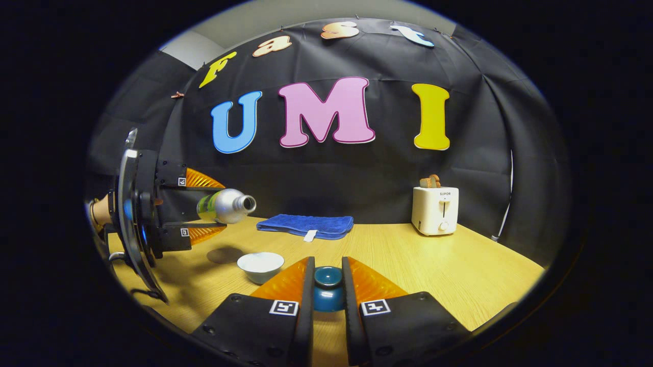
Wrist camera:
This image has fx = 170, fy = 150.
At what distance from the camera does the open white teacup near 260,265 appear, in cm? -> 22.0
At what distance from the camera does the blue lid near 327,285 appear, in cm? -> 9.5
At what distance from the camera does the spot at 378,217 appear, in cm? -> 60.4
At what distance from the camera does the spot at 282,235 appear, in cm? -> 51.9
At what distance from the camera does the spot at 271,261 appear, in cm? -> 23.6
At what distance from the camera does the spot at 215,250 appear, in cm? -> 32.9
